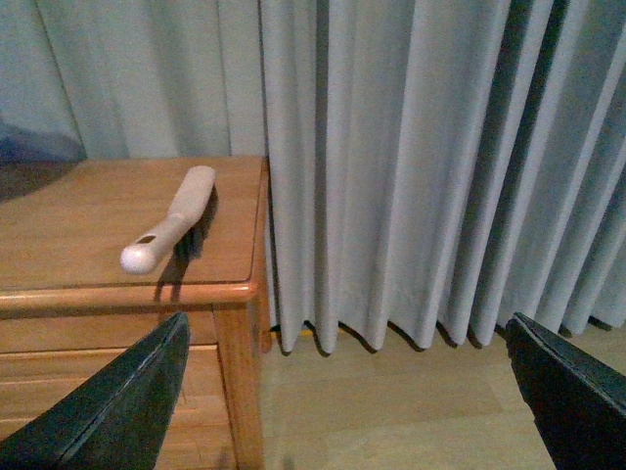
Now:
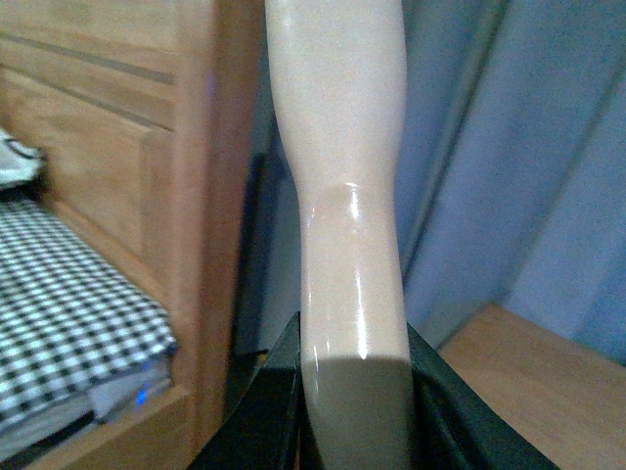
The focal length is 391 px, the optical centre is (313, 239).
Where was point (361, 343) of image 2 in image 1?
moved
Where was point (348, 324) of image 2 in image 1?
moved
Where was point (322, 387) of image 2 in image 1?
moved
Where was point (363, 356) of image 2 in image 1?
moved
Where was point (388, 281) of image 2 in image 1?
moved
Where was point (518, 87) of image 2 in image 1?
out of view
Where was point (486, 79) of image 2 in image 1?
out of view
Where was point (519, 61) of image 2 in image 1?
out of view
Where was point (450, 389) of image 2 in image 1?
on the gripper
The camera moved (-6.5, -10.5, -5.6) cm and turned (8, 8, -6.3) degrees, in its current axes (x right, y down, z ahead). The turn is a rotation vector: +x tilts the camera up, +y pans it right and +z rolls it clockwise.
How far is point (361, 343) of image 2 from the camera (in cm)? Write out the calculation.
In image 1: it moved, so can't triangulate
Estimated depth ≈ 7.4 cm
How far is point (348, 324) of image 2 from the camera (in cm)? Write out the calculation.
In image 1: it moved, so can't triangulate
Estimated depth ≈ 7.5 cm
